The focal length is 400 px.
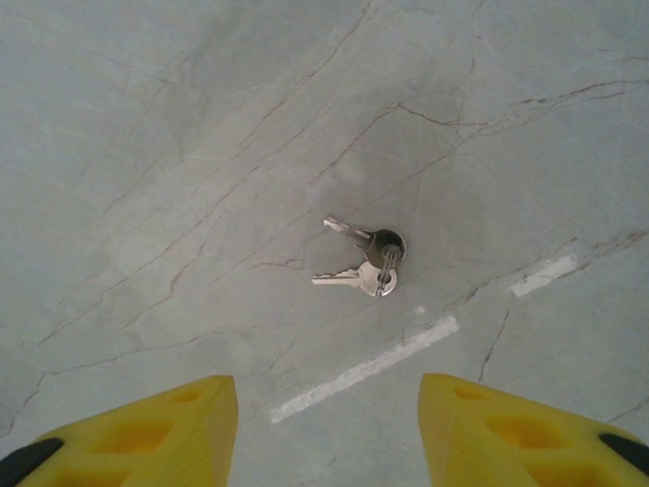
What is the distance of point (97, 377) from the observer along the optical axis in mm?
186

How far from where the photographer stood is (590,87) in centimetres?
11.3

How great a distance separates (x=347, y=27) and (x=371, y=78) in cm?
1.7

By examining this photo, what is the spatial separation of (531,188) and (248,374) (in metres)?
0.13

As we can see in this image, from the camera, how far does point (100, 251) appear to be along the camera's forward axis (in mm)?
164

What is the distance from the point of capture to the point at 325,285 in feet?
0.48

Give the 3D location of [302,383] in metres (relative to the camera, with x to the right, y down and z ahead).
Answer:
(-0.007, 0.056, 0.163)

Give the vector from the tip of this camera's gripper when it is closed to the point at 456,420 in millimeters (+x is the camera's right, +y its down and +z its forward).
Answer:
(22, -5, -24)

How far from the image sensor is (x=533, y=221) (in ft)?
0.41

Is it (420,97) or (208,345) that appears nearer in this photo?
(420,97)

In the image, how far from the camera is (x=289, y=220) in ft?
0.47

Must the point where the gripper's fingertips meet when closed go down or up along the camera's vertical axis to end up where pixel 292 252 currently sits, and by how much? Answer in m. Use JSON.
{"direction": "up", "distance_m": 0.032}

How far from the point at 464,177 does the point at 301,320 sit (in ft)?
0.26

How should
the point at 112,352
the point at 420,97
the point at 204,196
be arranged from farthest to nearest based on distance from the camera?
the point at 112,352
the point at 204,196
the point at 420,97

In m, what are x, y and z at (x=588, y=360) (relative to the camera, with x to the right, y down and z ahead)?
(0.092, 0.040, 0.136)

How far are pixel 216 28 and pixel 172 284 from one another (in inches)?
3.79

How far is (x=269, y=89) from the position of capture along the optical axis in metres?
0.13

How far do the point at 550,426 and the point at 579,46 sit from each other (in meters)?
0.10

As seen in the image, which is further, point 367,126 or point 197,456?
point 367,126

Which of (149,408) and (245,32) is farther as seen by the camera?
(245,32)

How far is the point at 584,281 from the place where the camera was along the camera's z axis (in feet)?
0.42

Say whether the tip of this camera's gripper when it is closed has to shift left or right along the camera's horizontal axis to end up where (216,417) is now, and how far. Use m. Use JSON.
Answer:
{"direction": "left", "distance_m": 0.022}

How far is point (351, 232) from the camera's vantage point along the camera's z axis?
0.459ft

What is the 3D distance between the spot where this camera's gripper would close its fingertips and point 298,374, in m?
0.07

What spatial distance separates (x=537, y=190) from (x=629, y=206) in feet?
0.09

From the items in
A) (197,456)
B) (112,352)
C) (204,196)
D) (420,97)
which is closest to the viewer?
(197,456)

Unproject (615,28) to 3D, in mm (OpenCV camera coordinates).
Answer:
(80, -59, 108)
